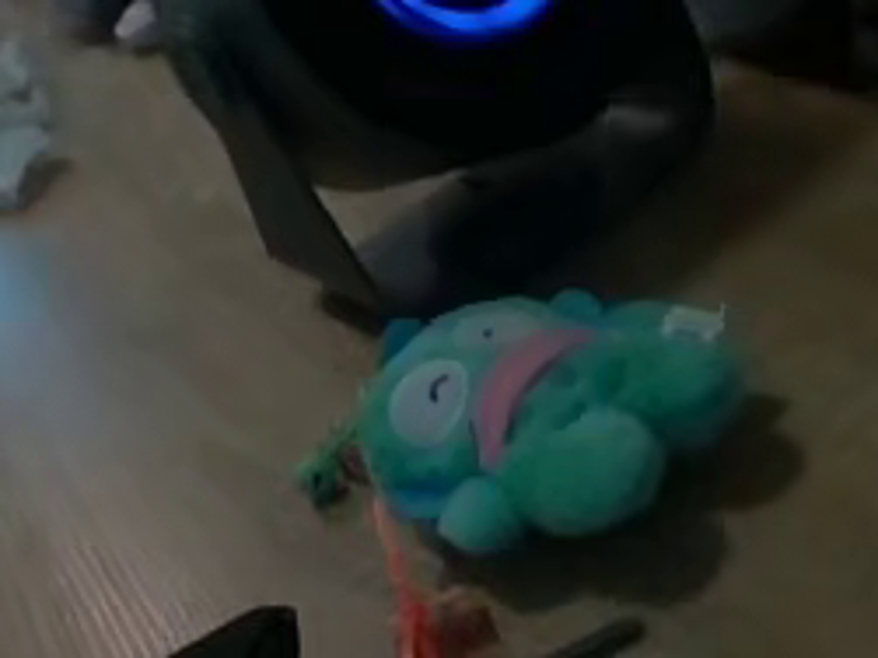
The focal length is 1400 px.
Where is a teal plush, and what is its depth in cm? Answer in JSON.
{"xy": [515, 418], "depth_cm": 35.7}
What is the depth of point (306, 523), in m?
0.412
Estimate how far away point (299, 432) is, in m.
0.447
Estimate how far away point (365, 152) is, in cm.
41.9
